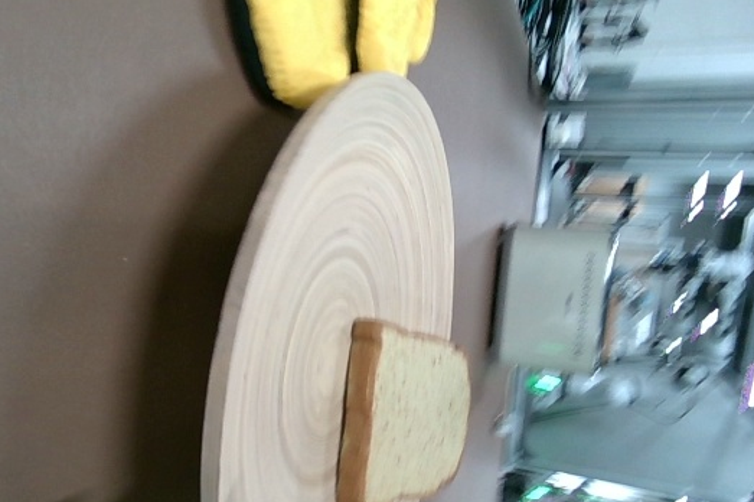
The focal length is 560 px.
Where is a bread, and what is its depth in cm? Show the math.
Pixel: (407, 397)
Edges: (396, 500), (414, 334)
Span in pixels = √((414 − 396)² + (500 − 334)²) = 167 px
Actual span ≈ 11.0 cm
Distance = focal length × actual span ÷ span in pixels = 560 × 11.0 ÷ 167 = 36.9 cm
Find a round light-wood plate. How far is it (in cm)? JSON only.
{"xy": [349, 235], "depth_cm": 29.8}
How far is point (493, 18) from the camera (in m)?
0.685
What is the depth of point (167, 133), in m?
0.185
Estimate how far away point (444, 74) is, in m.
0.501
